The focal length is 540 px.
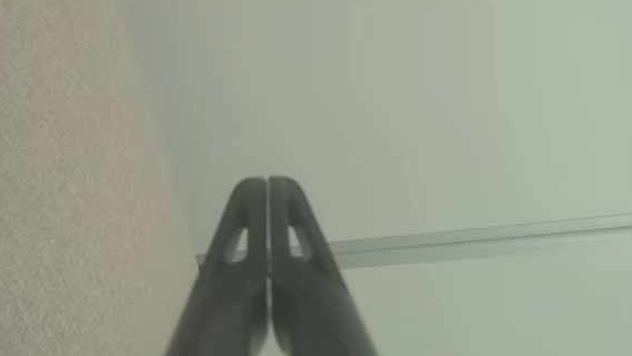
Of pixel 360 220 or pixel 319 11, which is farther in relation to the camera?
pixel 360 220

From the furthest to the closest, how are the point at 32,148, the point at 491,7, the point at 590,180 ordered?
the point at 590,180
the point at 491,7
the point at 32,148

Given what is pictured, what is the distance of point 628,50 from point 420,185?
323 millimetres

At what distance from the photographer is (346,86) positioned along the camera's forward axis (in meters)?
0.735

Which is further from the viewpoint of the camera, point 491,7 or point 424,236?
point 424,236

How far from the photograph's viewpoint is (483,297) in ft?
3.129

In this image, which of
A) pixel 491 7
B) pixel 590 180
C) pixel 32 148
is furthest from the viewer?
pixel 590 180

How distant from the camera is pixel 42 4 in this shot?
26.5cm

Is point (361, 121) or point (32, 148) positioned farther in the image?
point (361, 121)

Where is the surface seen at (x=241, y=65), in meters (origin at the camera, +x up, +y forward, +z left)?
(0.149, 0.713, 0.100)

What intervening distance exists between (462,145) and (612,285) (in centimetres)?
37.3

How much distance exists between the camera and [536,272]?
0.922 meters

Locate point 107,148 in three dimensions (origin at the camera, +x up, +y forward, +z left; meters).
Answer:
(0.018, 0.334, 0.131)

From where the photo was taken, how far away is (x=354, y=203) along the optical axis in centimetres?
85.8

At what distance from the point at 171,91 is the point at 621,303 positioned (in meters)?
0.798

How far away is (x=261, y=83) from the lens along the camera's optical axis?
0.731 metres

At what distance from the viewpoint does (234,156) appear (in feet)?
2.648

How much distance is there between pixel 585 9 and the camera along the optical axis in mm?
670

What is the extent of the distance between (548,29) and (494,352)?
0.593 metres

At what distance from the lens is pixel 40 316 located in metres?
0.251

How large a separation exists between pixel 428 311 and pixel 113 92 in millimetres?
755

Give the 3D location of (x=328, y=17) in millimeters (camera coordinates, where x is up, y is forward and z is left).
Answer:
(203, 677, -15)

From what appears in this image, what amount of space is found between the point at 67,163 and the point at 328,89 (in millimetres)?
491
